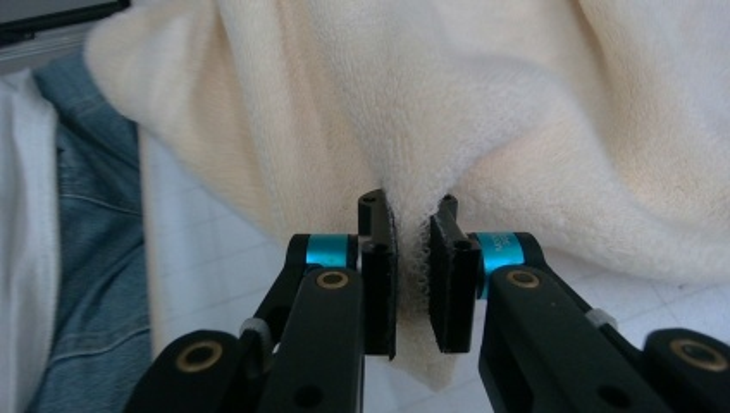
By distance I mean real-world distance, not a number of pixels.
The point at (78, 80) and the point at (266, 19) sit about 26 centimeters from each other.
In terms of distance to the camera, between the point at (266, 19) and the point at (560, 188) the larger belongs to the point at (266, 19).
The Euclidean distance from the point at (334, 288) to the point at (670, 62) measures 20 centimeters.
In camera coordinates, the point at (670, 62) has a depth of 17 centimeters.
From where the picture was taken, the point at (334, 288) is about 7 centimeters away.
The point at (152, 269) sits 16 centimeters from the camera.
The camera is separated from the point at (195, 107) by 19 centimeters.
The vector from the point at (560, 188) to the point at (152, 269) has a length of 17 centimeters.
